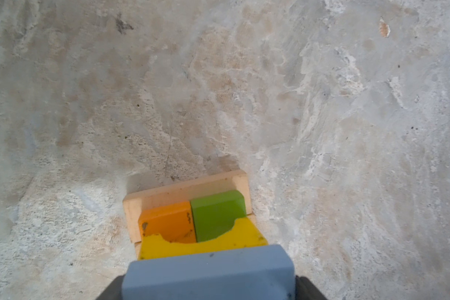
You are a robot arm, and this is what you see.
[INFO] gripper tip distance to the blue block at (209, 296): 5 mm
